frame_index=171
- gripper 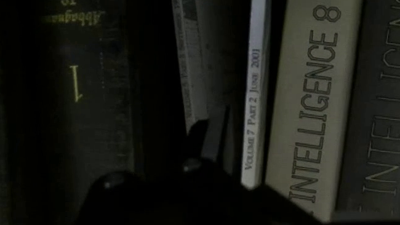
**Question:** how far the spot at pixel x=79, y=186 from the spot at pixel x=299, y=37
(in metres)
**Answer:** approximately 0.131 m

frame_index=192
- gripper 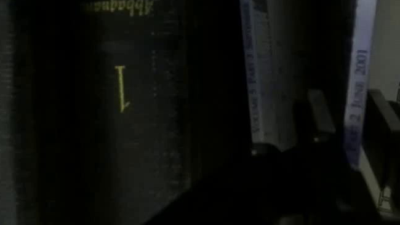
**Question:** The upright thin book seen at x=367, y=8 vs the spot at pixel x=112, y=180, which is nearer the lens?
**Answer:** the upright thin book seen at x=367, y=8

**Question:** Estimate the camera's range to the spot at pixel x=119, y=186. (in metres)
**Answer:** approximately 0.154 m

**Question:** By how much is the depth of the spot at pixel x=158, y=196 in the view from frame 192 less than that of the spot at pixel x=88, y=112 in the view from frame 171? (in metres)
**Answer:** 0.042 m

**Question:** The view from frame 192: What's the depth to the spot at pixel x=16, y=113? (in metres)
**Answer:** approximately 0.146 m

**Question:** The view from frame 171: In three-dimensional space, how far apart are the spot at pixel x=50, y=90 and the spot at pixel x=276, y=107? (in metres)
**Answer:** approximately 0.114 m

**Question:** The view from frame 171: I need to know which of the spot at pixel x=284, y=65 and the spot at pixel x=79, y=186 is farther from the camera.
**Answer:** the spot at pixel x=284, y=65

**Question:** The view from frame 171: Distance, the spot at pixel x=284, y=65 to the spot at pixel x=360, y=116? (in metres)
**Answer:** approximately 0.050 m

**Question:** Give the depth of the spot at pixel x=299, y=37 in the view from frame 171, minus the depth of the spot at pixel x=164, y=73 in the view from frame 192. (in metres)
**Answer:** 0.081 m

